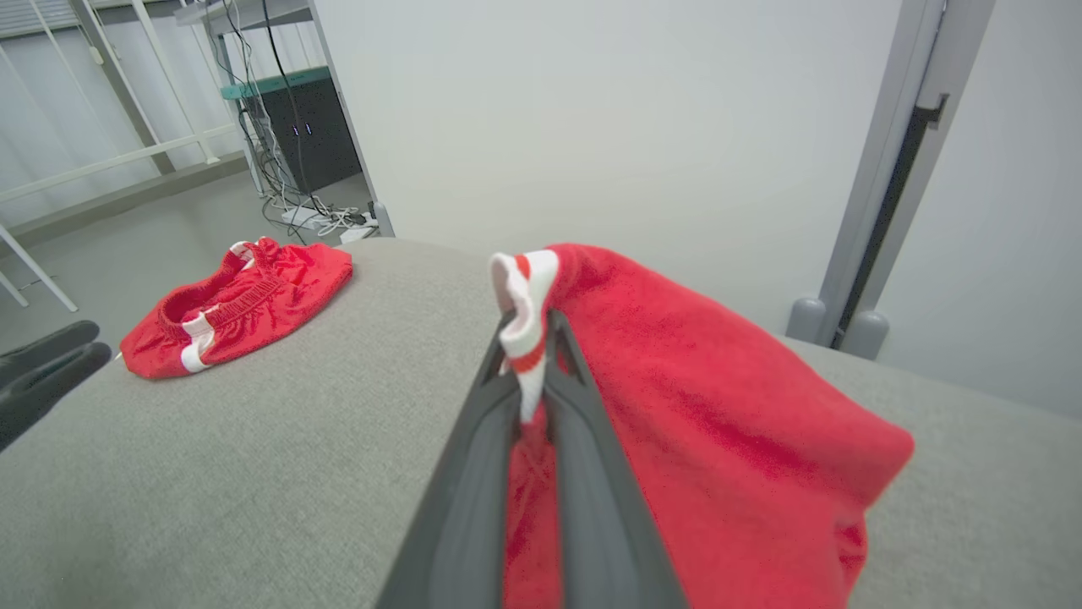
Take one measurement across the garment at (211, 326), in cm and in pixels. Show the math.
True size: about 22.5 cm
Endpoints: (145, 376), (322, 244)
Size in the image = sqrt((322 - 145)^2 + (376 - 244)^2) = 221 px
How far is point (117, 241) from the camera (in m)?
1.702
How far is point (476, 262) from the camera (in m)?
0.509
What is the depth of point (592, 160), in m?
0.648
